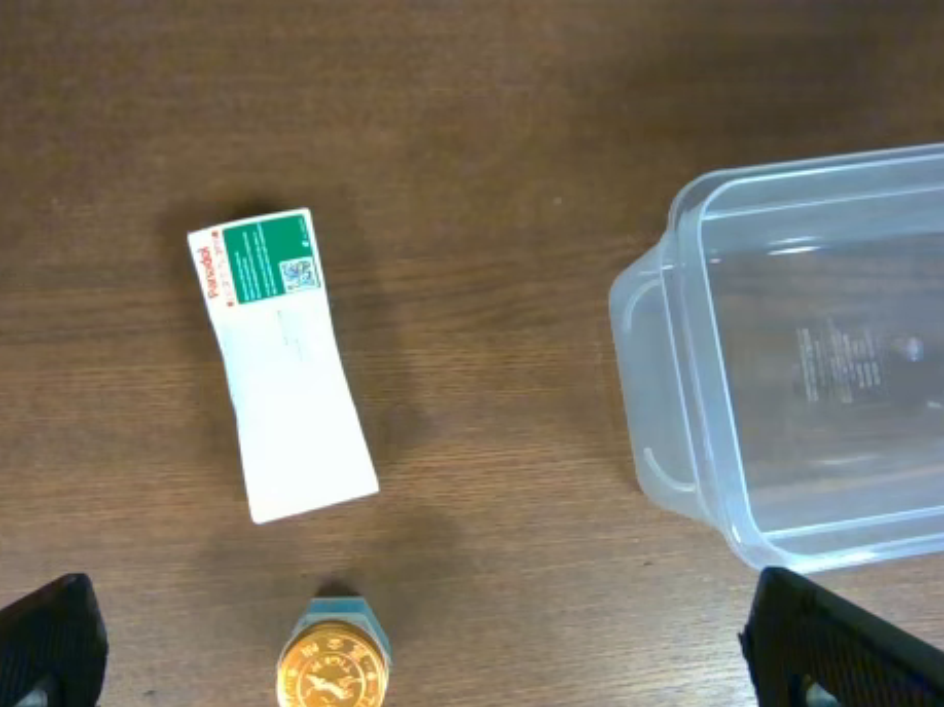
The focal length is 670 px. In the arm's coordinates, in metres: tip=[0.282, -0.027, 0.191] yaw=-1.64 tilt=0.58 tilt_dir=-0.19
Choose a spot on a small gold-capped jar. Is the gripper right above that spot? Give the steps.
Small gold-capped jar: pixel (332, 685)
Where the gripper would land: (393, 504)
Error right in the picture ≈ -0.022 m
Error up in the picture ≈ -0.059 m
Picture right, in the arm's axes = (cos(yaw), sin(yaw)) = (cos(-1.64), sin(-1.64)) = (-0.069, -0.998)
Picture up, in the arm's axes = (-sin(yaw), cos(yaw)) = (0.998, -0.069)
Move = error right × picture right + error up × picture up = -0.022 × (-0.069, -0.998) + (-0.059) × (0.998, -0.069) = (-0.057, 0.026) m
Goal = tip + move = (0.282, -0.027) + (-0.057, 0.026) = (0.225, -0.001) m
Distance to move = √((-0.057)² + 0.026²) = 0.063 m
Lined up (within 0.02 m)? 0.063 ≥ 0.02, so no
